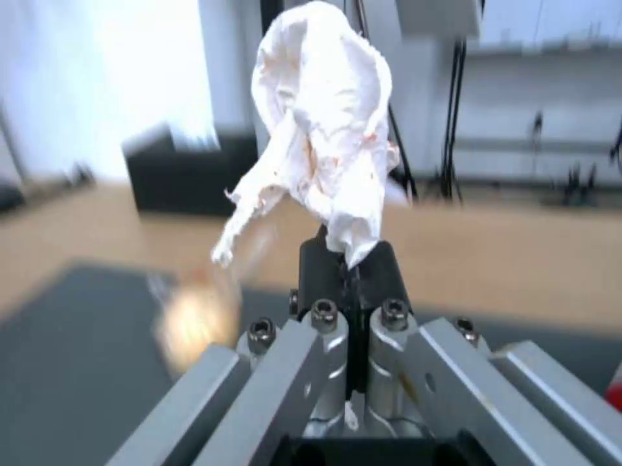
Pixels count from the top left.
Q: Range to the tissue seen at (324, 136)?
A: 4.2 in
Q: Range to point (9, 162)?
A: 29.6 in
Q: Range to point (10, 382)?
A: 12.9 in
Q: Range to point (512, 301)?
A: 15.3 in
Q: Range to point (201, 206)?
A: 22.1 in
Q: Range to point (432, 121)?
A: 104.0 in
